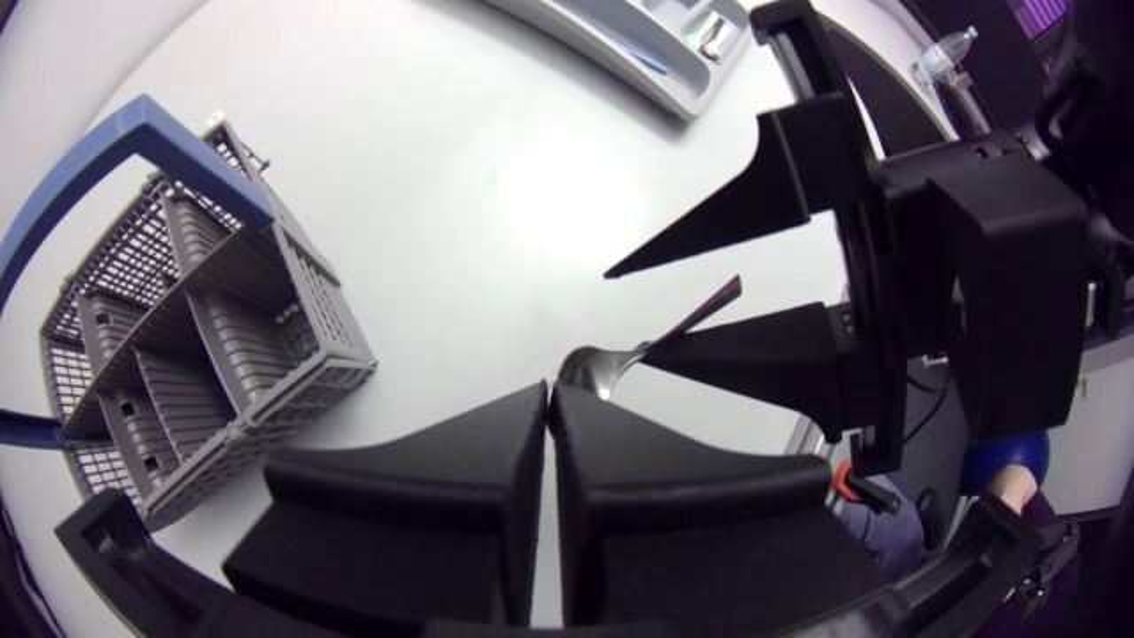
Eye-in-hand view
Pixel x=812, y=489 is 9.4 in above the table.
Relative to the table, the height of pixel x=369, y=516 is 9.0 in.
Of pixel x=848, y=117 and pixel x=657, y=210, pixel x=657, y=210 is lower.
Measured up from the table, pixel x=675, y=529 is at 9.2 in.
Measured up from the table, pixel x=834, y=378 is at 7.7 in.
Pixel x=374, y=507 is 9.0 in above the table.
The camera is 10.8 in above the table.
